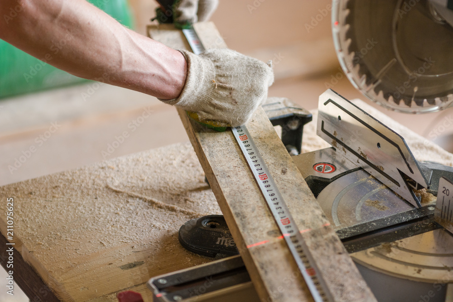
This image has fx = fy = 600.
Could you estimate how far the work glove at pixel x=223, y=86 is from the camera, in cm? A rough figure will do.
about 81 centimeters
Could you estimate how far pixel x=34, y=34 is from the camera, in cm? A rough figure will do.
about 67 centimeters
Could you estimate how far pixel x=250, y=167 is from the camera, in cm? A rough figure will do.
about 76 centimeters
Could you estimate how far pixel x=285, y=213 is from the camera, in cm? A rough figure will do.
about 71 centimeters
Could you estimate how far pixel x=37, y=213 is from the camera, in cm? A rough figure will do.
about 87 centimeters
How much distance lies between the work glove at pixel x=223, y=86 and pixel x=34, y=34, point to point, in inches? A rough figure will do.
about 10 inches
